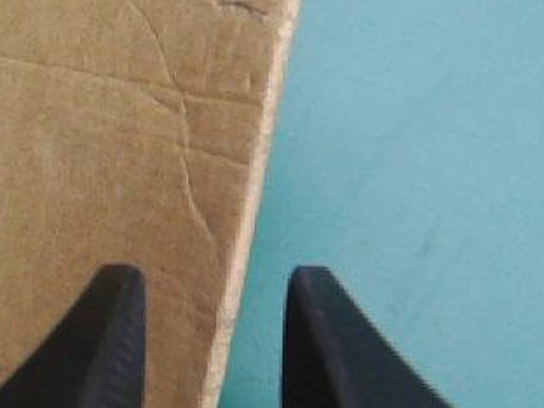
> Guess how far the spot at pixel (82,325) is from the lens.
9.9 centimetres
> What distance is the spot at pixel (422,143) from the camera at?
30.5 centimetres
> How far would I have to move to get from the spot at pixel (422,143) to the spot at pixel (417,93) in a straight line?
1.8 centimetres
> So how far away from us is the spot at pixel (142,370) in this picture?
11.4 centimetres
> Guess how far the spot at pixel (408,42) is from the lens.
30.1 centimetres
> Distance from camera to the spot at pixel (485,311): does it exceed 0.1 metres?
Yes
